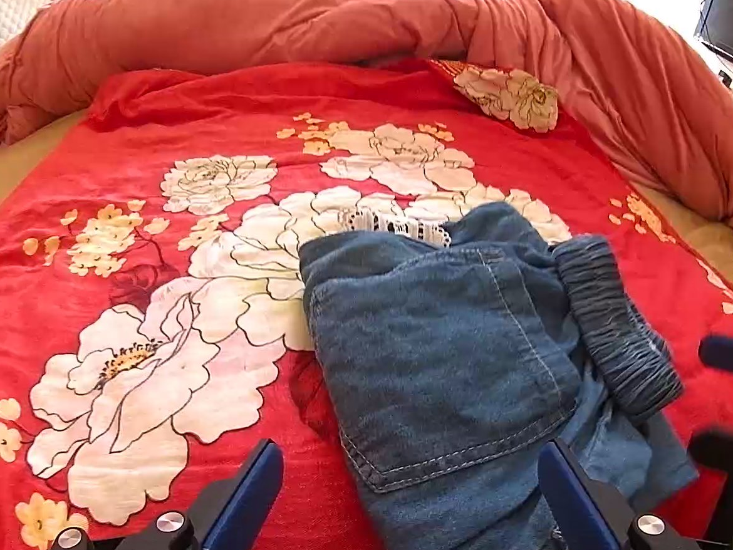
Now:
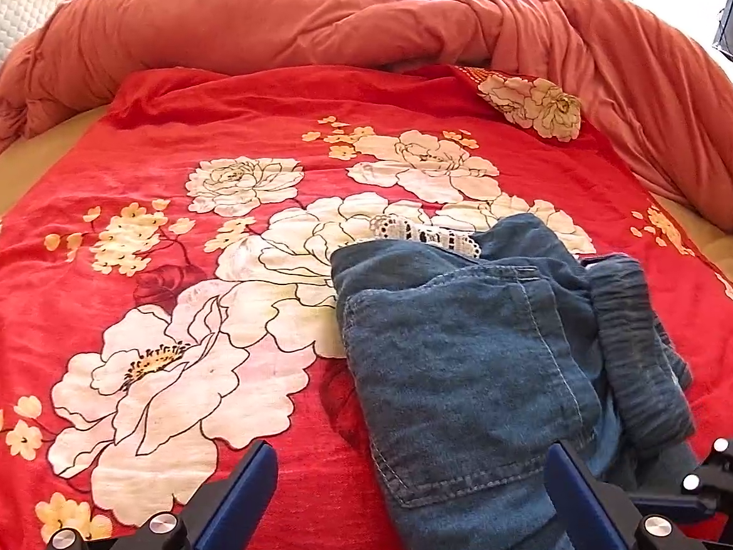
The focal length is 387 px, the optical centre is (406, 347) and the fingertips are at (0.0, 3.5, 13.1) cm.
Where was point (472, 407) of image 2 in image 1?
[441, 387]
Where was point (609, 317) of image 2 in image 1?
[580, 289]
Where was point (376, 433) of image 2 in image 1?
[344, 420]
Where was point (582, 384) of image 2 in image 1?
[557, 357]
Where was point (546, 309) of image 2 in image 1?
[514, 287]
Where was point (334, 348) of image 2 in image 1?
[303, 340]
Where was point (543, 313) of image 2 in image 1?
[511, 291]
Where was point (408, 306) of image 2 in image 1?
[373, 292]
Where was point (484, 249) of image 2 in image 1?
[455, 238]
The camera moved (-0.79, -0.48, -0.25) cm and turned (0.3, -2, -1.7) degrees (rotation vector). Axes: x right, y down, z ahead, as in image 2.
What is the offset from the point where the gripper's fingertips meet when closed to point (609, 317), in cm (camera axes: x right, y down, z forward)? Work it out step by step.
Same point in image 1: (580, 289)
Lens distortion: too large to triangulate
Depth ≈ 17.3 cm
Right of the camera ≈ 10.1 cm
Down from the camera ≈ -1.5 cm
Offset = (right, down, depth) − fingertips = (10.1, -1.5, 17.3) − (0.0, 3.5, 13.1) = (10.1, -5.0, 4.2) cm
Between the fingers? no
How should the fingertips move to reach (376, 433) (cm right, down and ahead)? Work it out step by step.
Same point in image 1: (344, 420)
Lens distortion: small
Corrected for the turn = (344, 420) rotated by (-0.3, 2, 1.7) degrees = (356, 420)
Parallax in x = 356 − 376 = -20 px
Pixels from centre = 356 − 406 = -50 px
Depth = (focal length × move right − pixels from centre × move ahead) ÷ parallax = (387 × (-0.79) − (-50) × (-0.25)) ÷ (-20) = (-305.73 − 12.5) ÷ (-20) = -318.23 ÷ (-20) = 15.9 cm
Right of the camera = (x − centre x) × depth ÷ focal length = (376 − 406) × 15.9 ÷ 387 = -1.2 cm
Down from the camera = (y − centre y) × depth ÷ focal length = (433 − 347) × 15.9 ÷ 387 = 3.5 cm
Offset = (right, down, depth) − fingertips = (-1.2, 3.5, 15.9) − (0.0, 3.5, 13.1) = (-1.2, 0.0, 2.8) cm
Between the fingers? no
